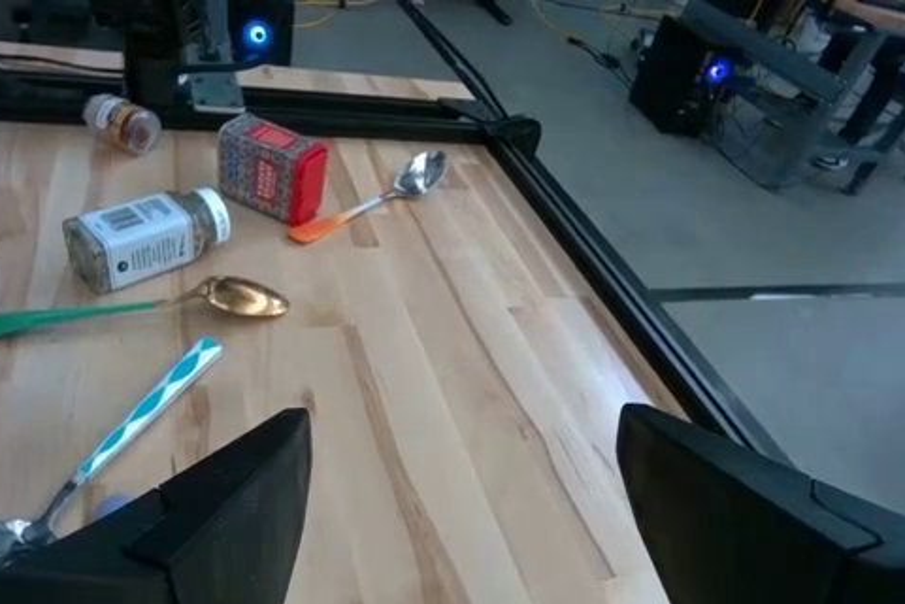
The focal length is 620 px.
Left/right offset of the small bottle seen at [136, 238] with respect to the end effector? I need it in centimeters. 20.7 centimeters left, roughly.
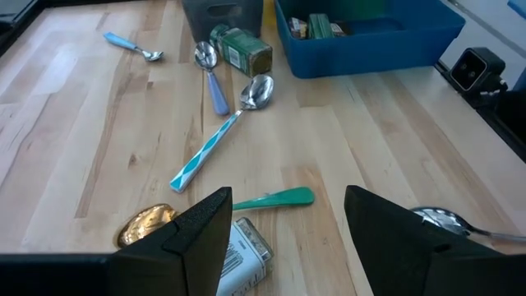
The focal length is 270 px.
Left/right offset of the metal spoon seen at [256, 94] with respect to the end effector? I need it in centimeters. 2.3 centimeters left, roughly.
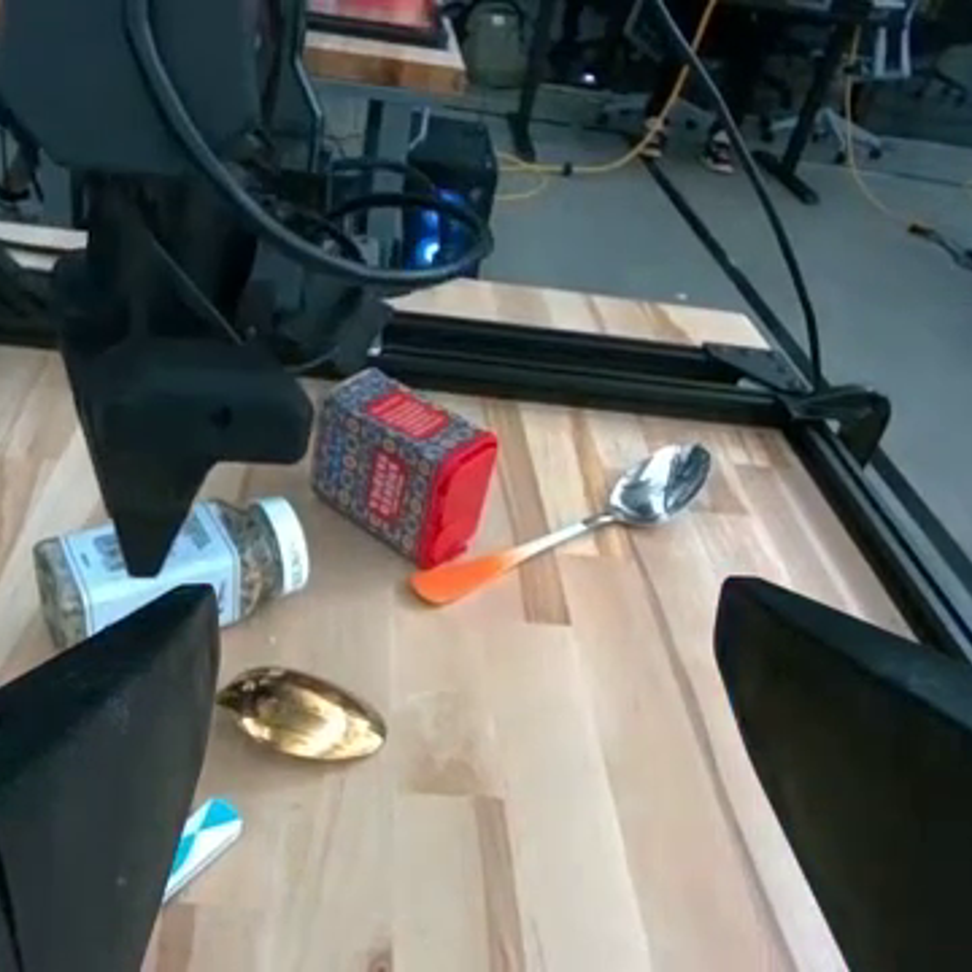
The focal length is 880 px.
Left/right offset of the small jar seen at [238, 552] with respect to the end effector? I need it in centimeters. 8.2 centimeters left, roughly.
